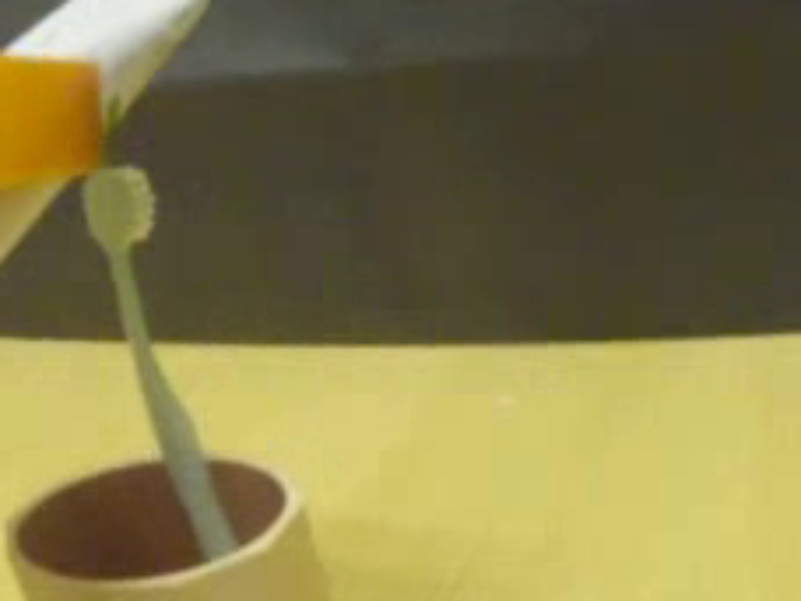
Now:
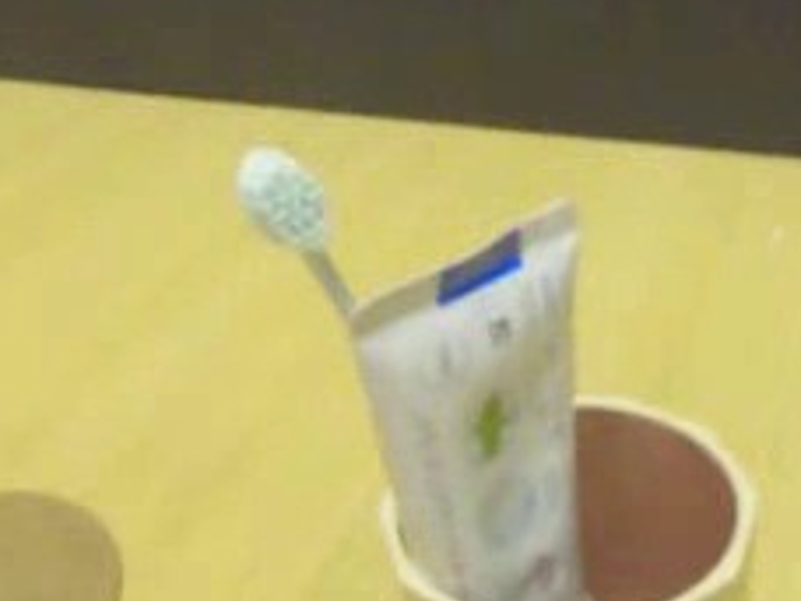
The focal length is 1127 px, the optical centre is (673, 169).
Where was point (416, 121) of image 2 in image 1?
[199, 335]
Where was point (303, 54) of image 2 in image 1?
[96, 279]
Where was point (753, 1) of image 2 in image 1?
[466, 193]
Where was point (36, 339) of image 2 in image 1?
out of view
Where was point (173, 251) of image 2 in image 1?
out of view
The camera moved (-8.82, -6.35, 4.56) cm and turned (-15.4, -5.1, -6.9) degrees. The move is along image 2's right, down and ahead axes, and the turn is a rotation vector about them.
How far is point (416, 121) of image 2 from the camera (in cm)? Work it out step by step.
Match in image 1: (199, 335)
Lens distortion: too large to triangulate
Depth by eye ≈ 62.4 cm
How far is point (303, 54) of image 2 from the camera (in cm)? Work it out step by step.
Match in image 1: (96, 279)
Lens distortion: too large to triangulate
Depth by eye ≈ 61.0 cm
